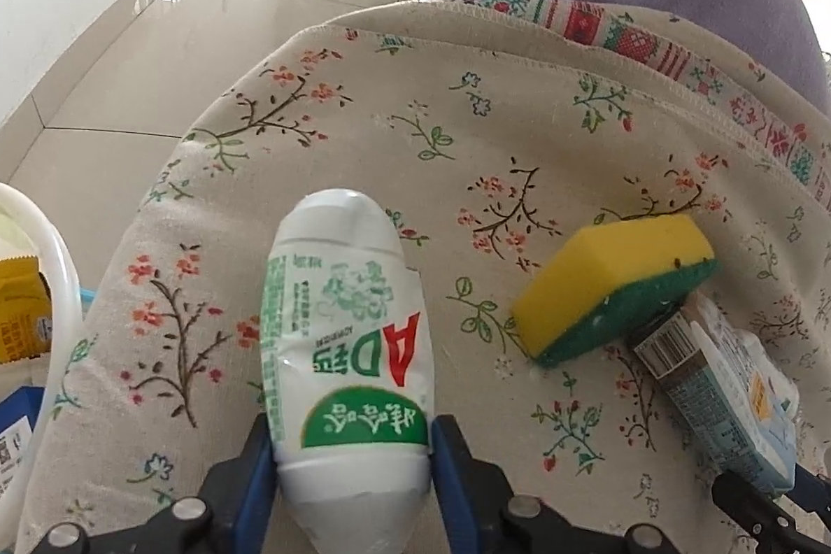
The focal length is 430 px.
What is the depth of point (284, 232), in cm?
12.4
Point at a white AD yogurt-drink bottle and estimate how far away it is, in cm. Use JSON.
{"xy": [347, 354], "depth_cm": 11.1}
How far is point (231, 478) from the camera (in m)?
0.09
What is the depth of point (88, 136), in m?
0.54
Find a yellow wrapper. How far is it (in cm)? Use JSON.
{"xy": [5, 306], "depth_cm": 19.0}
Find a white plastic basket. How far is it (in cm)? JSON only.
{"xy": [44, 243], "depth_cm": 15.1}
